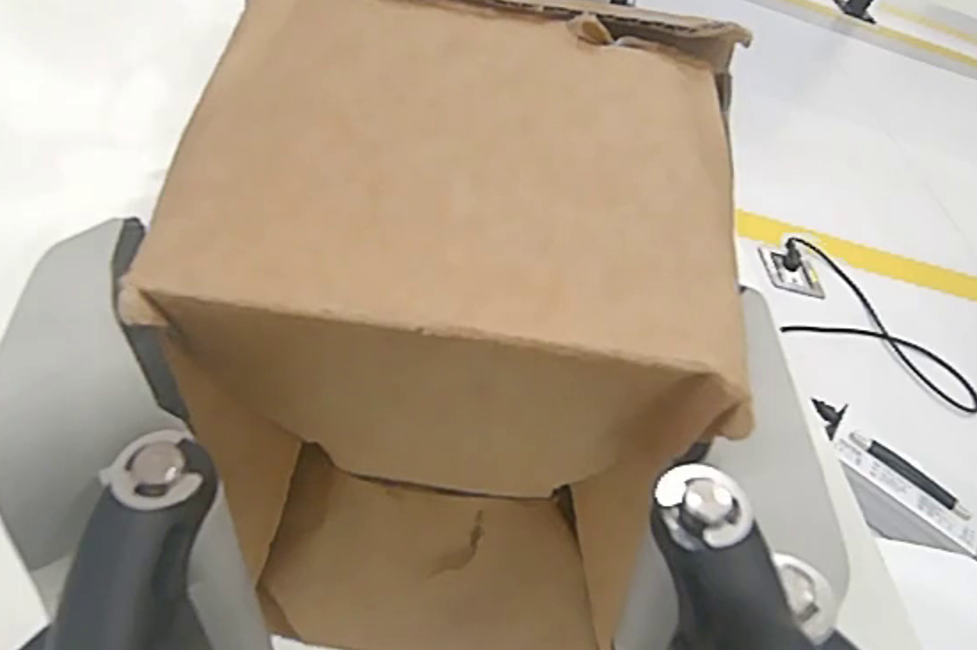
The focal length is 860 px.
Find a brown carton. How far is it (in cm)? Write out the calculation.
Position in the image: (432, 272)
Edges: (134, 263), (746, 374)
Size in pixels = √((746 − 134)² + (374 − 263)²) = 622 px
True size ≈ 7.5 cm
Depth = focal length × true size / size in pixels = 860 × 7.5 / 622 = 10.4 cm
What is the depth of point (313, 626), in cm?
14.0
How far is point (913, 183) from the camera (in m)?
2.255
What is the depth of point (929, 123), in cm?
259.7
